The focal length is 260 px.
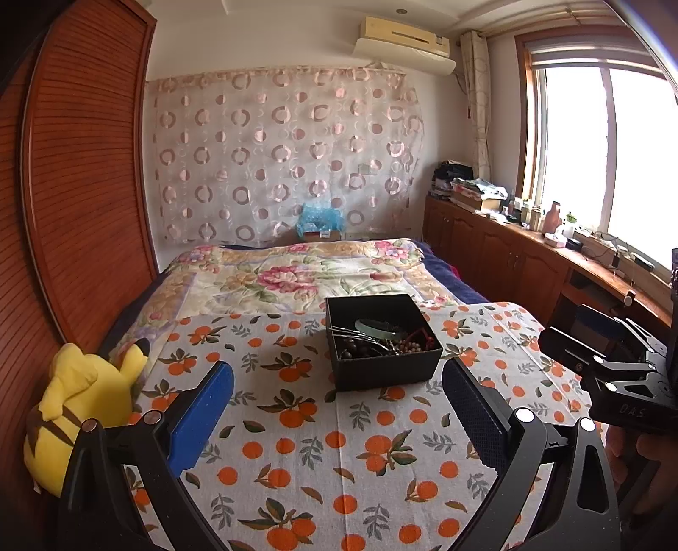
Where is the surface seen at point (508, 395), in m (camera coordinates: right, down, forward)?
(0.232, 0.146, 0.279)

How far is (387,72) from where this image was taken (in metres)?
1.604

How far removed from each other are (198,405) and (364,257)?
4.488 feet

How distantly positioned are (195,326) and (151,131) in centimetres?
213.5

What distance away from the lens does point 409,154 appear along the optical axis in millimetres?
1993

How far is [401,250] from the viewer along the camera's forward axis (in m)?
1.494

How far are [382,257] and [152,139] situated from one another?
80.78 inches

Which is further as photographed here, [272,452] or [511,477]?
[272,452]

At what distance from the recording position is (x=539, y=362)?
32.5cm

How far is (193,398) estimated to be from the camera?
0.256 ft

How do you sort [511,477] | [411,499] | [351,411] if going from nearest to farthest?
1. [511,477]
2. [411,499]
3. [351,411]

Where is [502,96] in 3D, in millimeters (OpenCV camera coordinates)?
(1368, -1602, 1397)

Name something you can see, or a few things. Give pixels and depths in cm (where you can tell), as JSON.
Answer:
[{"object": "orange-print cloth", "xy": [321, 449], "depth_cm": 23.1}, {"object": "window", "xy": [601, 140]}, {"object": "black box", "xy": [383, 341], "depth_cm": 33.6}, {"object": "wardrobe", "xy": [85, 190]}]

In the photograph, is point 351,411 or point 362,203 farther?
point 362,203

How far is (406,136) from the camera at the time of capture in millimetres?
1915

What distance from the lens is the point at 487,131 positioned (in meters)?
1.648

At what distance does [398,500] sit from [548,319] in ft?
4.688

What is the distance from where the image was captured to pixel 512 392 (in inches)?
11.11
